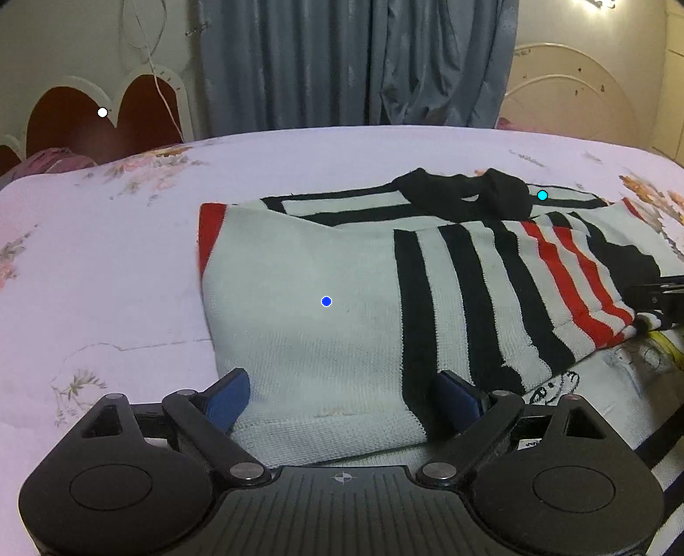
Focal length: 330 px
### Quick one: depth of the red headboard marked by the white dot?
1086 mm.

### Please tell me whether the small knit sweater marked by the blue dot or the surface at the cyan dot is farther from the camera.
The surface at the cyan dot.

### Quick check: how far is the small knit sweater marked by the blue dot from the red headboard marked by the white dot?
1650 mm.

